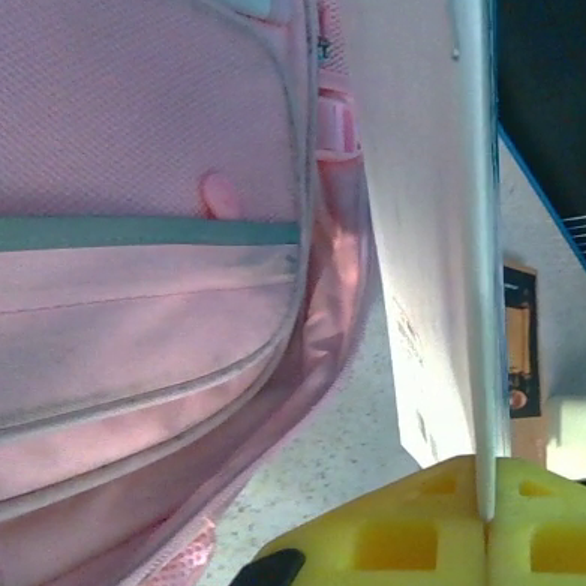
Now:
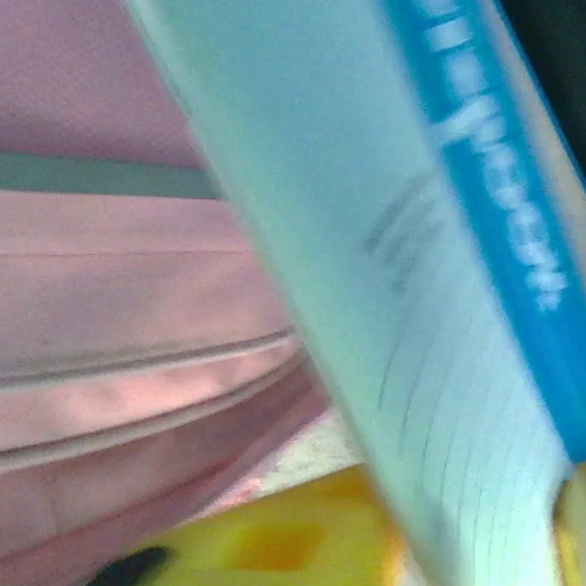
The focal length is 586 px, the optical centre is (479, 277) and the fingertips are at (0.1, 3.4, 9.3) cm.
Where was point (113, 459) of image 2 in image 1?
[52, 517]
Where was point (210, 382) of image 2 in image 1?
[153, 428]
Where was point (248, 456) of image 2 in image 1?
[197, 499]
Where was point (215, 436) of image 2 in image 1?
[160, 483]
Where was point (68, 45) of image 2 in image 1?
out of view
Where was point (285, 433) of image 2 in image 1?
[233, 473]
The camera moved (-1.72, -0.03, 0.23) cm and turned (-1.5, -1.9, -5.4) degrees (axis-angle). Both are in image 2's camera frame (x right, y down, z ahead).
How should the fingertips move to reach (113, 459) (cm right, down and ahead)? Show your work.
Same point in image 1: (52, 517)
Lens distortion: small
Corrected for the turn = (52, 517) rotated by (1.5, 1.9, 5.4) degrees = (66, 455)
Disparity in x = 66 - 113 = -47 px
Pixels from centre = 66 - 479 = -413 px
Depth = (focal length * move right - pixels from centre * move ahead) / disparity = (586 * (-1.72) - (-413) * 0.23) / (-47) = (-1007.92 - (-94.99)) / (-47) = -912.93 / (-47) = 19.4 cm
Right of the camera ≈ -12.3 cm
Down from the camera ≈ 6.1 cm
From the fingertips = (right, down, depth) - fingertips = (-12.3, 6.1, 19.4) - (0.1, 3.4, 9.3) = (-12.4, 2.7, 10.1) cm
Between the fingers? no
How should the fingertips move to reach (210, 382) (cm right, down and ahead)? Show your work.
Same point in image 1: (153, 428)
Lens distortion: small
Corrected for the turn = (153, 428) rotated by (1.5, 1.9, 5.4) degrees = (168, 380)
Disparity in x = 168 - 210 = -42 px
Pixels from centre = 168 - 479 = -311 px
Depth = (focal length * move right - pixels from centre * move ahead) / disparity = (586 * (-1.72) - (-311) * 0.23) / (-42) = (-1007.92 - (-71.53)) / (-42) = -936.39 / (-42) = 22.3 cm
Right of the camera = (x - centre x) * depth / focal length = (210 - 479) * 22.3 / 586 = -10.2 cm
Down from the camera = (y - centre y) * depth / focal length = (382 - 277) * 22.3 / 586 = 4.0 cm
From the fingertips = (right, down, depth) - fingertips = (-10.2, 4.0, 22.3) - (0.1, 3.4, 9.3) = (-10.3, 0.6, 13.0) cm
Between the fingers? no
